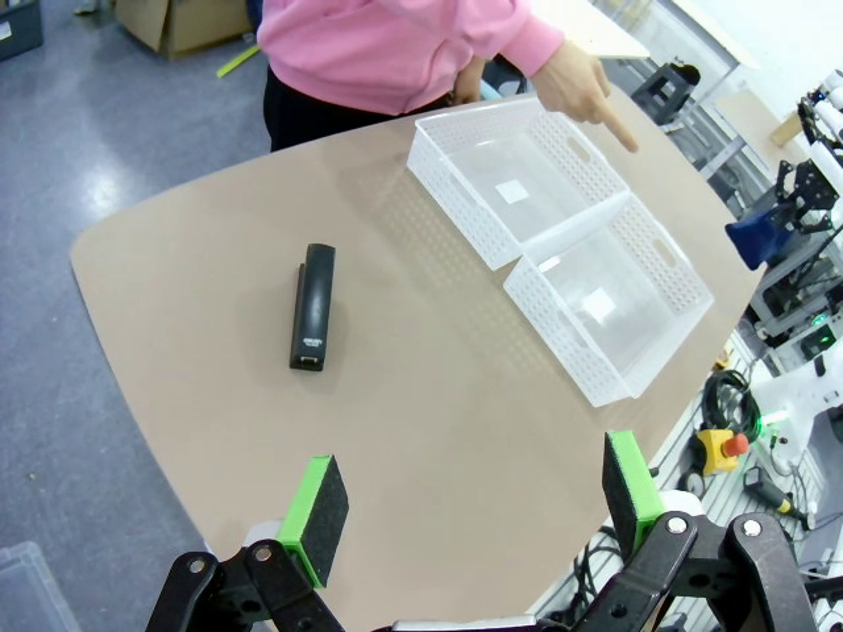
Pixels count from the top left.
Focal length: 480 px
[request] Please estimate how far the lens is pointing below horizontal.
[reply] 56 degrees
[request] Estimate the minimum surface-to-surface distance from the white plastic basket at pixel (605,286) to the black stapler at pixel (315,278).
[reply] 18.7 centimetres
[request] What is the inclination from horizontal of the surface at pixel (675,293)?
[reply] 83 degrees
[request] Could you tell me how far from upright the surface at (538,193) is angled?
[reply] 89 degrees
